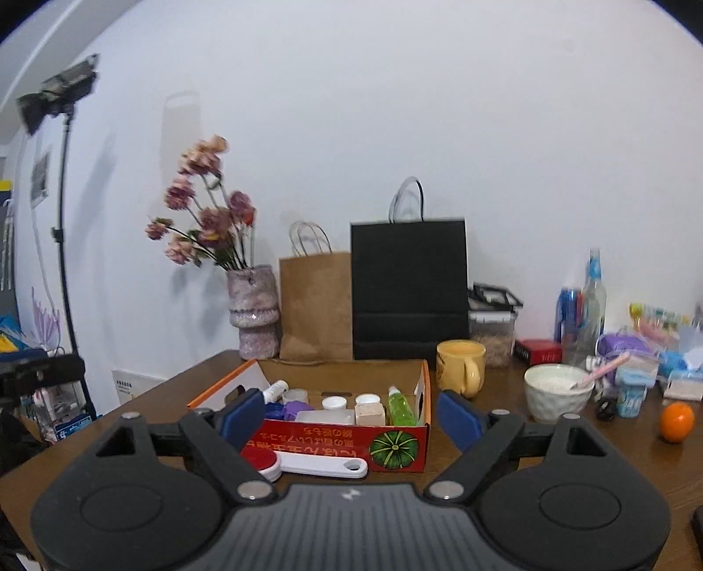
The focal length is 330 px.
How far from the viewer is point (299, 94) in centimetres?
75.7

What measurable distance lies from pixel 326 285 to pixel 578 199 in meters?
0.680

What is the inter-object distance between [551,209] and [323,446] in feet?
2.386

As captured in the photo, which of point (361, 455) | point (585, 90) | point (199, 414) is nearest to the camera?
point (199, 414)

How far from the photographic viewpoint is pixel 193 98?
0.838m

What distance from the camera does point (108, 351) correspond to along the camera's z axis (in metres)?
1.194

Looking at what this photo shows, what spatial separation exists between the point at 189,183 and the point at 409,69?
0.627 meters

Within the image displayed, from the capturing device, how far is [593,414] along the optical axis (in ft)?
1.381

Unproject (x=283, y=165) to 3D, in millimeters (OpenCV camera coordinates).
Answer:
(-190, -413, 815)

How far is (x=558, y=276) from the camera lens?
2.270ft

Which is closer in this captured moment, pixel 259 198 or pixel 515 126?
pixel 515 126

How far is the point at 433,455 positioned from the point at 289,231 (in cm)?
67.3

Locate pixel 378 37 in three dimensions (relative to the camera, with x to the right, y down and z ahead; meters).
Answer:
(0.071, -0.779, 0.660)

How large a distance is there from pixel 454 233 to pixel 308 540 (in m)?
0.670

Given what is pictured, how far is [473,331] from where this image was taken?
68.0cm

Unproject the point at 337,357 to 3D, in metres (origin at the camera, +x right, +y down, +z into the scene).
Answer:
(-0.036, 0.098, 0.785)

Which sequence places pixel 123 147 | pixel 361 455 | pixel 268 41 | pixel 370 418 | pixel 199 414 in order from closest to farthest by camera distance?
1. pixel 199 414
2. pixel 361 455
3. pixel 370 418
4. pixel 268 41
5. pixel 123 147

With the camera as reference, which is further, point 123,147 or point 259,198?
point 123,147

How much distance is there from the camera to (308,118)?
76.8 cm

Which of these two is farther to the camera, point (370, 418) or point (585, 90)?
point (585, 90)

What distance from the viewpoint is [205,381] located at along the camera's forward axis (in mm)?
693

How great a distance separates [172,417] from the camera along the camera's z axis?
1.722 feet

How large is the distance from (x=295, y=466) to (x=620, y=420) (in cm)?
51.1
